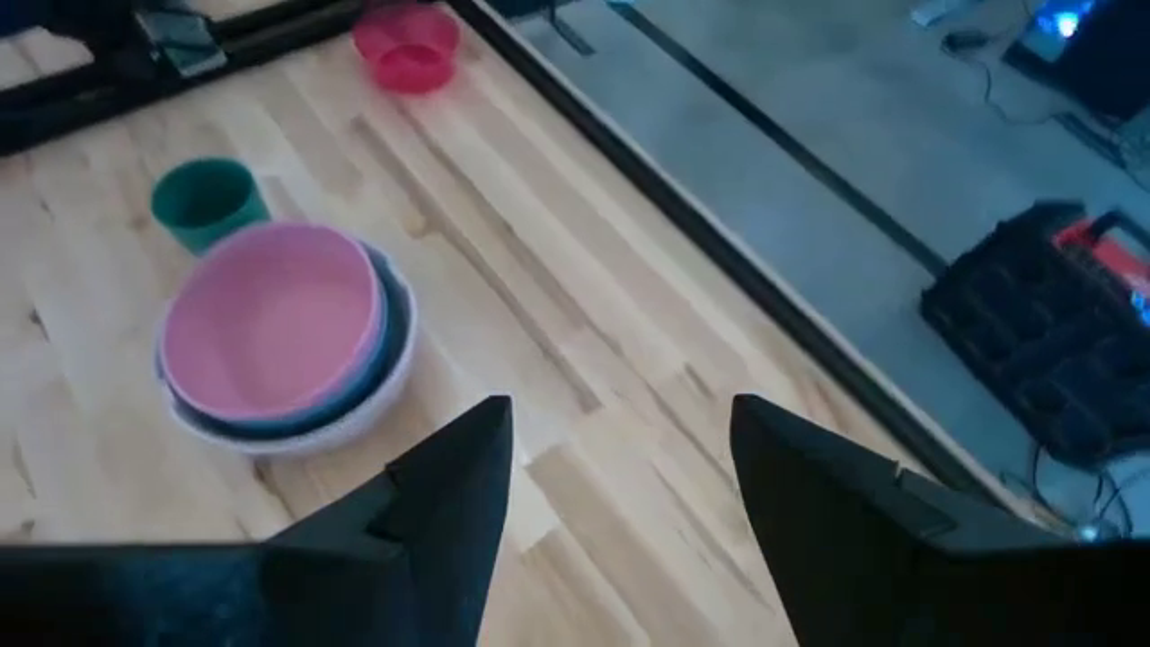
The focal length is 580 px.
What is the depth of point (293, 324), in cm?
46.0
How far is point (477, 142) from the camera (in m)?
0.645
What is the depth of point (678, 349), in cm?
53.8
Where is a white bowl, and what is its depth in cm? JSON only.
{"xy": [353, 425], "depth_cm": 40.5}
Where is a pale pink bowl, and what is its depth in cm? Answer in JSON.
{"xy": [270, 340], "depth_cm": 45.5}
